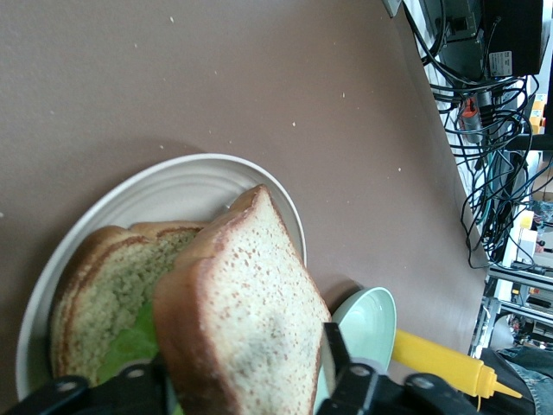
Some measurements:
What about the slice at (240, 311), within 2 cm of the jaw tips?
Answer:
nope
